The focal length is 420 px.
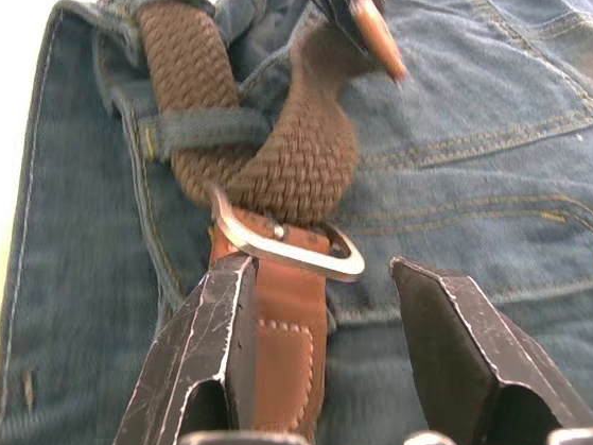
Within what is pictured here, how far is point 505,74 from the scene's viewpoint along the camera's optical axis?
0.733 ft

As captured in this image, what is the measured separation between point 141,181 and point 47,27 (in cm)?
9.8

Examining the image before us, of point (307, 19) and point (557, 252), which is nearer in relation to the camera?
point (557, 252)

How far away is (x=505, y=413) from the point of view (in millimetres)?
61

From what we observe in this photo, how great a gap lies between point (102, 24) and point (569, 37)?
266 mm

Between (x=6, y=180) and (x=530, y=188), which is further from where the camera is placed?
(x=530, y=188)

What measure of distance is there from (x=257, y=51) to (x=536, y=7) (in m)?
0.20

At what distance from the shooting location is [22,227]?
13.0cm

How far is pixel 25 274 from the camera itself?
12.2 cm

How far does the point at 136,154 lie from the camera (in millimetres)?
145

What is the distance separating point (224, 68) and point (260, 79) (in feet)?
0.06

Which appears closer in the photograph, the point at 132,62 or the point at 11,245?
the point at 11,245

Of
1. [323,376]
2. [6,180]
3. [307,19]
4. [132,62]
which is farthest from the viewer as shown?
[307,19]

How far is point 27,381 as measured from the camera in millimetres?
107

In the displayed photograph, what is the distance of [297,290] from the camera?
0.11m

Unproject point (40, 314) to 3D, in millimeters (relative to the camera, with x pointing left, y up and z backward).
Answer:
(72, -26, -116)

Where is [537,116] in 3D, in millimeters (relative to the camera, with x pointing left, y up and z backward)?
(-122, 54, -206)

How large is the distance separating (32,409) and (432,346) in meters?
0.10

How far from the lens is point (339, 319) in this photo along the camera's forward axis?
5.02 inches

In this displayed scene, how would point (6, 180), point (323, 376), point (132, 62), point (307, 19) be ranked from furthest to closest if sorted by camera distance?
point (307, 19) → point (132, 62) → point (6, 180) → point (323, 376)

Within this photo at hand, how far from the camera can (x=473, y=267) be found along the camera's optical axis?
5.79 inches

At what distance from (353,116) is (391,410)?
0.12 metres

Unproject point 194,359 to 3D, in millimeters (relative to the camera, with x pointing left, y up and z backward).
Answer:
(15, -20, -62)
